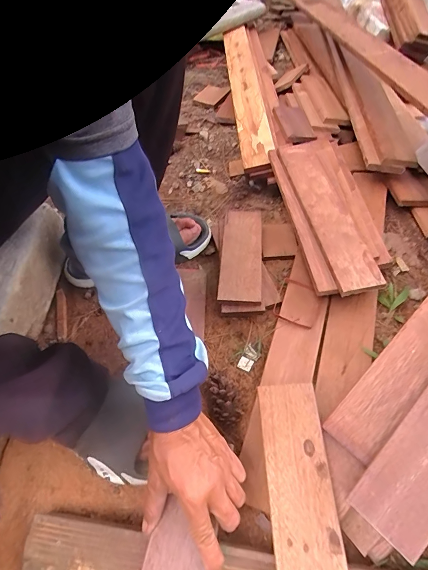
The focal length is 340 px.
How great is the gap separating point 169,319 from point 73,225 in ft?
0.379

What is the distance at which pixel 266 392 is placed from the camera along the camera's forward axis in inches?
15.62

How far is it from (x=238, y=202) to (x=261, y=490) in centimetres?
49.9

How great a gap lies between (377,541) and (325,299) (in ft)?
0.988

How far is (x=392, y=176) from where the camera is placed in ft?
2.077

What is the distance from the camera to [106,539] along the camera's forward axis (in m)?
0.350

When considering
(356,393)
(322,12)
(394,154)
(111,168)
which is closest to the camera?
(111,168)

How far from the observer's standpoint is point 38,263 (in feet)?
1.766

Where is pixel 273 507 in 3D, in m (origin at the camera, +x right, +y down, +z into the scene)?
(0.060, 0.222, 0.339)

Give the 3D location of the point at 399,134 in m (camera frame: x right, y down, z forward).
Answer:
(0.346, -0.282, 0.635)

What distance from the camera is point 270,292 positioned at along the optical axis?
542 millimetres

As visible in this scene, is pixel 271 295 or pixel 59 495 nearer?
pixel 59 495

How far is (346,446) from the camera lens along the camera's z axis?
35.8 cm

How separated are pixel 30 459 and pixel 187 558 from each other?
0.239 meters

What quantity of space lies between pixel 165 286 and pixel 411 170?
0.575m

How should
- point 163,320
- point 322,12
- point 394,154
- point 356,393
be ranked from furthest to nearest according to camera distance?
1. point 322,12
2. point 394,154
3. point 356,393
4. point 163,320

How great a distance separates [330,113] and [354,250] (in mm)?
407

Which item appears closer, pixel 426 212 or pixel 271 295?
pixel 271 295

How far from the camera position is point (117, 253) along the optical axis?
28.9 centimetres

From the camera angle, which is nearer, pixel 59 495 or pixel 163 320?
pixel 163 320

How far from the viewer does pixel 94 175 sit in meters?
0.263

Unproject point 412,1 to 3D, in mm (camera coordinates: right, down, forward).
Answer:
(502, -719, 860)

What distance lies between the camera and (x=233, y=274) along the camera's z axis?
522 millimetres
